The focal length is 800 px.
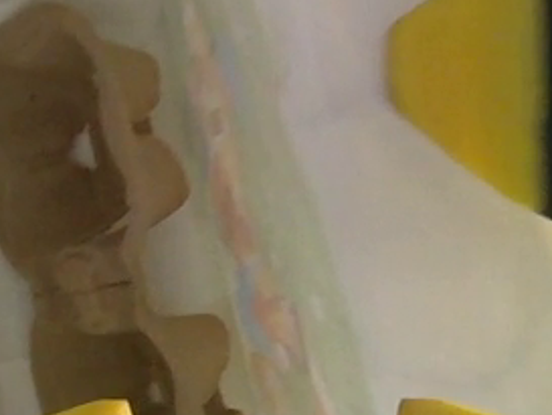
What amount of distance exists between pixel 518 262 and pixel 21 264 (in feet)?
0.764

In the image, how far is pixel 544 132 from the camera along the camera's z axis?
104 mm

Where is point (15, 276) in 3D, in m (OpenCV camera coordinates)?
(-0.108, 0.028, 0.329)

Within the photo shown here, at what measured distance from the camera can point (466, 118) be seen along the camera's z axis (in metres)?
0.112

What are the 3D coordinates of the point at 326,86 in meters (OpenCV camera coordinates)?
(0.009, -0.022, 0.140)

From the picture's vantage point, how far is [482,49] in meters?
0.106

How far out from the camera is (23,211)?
1.002ft

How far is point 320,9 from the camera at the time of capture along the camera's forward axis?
0.449 feet

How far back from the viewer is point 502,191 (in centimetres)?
10.9

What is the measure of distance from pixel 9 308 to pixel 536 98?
274 millimetres

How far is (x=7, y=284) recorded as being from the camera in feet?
1.081

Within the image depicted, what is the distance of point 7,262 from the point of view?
32.4cm

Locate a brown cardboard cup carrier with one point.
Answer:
(89,268)
